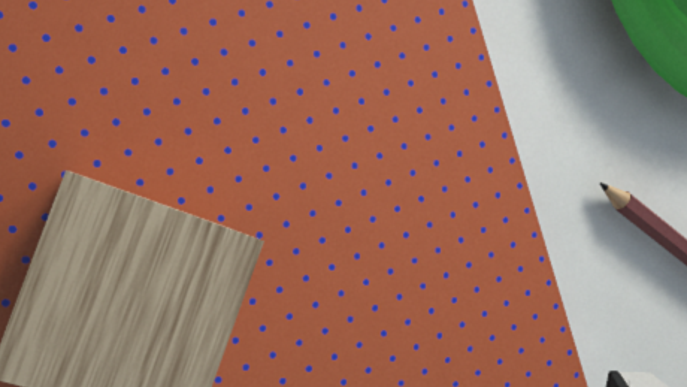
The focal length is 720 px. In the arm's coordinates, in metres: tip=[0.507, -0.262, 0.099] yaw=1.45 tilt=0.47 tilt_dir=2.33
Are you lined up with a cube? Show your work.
Cube: pixel (126, 304)
Going straight down, the gripper lands at: (170, 288)
Error right in the image: about -0.012 m
Error up in the image: about -0.003 m
Image right, in the arm's axes = (cos(yaw), sin(yaw)) = (cos(1.45), sin(1.45)) = (0.121, 0.993)
Image up, in the arm's axes = (-sin(yaw), cos(yaw)) = (-0.993, 0.121)
Move = error right * image right + error up * image up = -0.012 * (0.121, 0.993) + (-0.003) * (-0.993, 0.121) = (0.002, -0.012) m
Target = tip + move = (0.507, -0.262) + (0.002, -0.012) = (0.509, -0.274) m
Distance to move = sqrt(0.002^2 + (-0.012)^2) = 0.012 m
Lined up (within 0.02 m)? 0.012 < 0.02, so yes
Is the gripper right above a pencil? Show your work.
Pencil: pixel (656, 227)
Going straight down, the gripper lands at: (170, 288)
Error right in the image: about 0.210 m
Error up in the image: about 0.006 m
Image right, in the arm's axes = (cos(yaw), sin(yaw)) = (cos(1.45), sin(1.45)) = (0.121, 0.993)
Image up, in the arm's axes = (-sin(yaw), cos(yaw)) = (-0.993, 0.121)
Move = error right * image right + error up * image up = 0.210 * (0.121, 0.993) + 0.006 * (-0.993, 0.121) = (0.019, 0.209) m
Target = tip + move = (0.507, -0.262) + (0.019, 0.209) = (0.526, -0.053) m
Distance to move = sqrt(0.019^2 + 0.209^2) = 0.210 m
Lined up (within 0.02 m)? 0.210 >= 0.02, so no
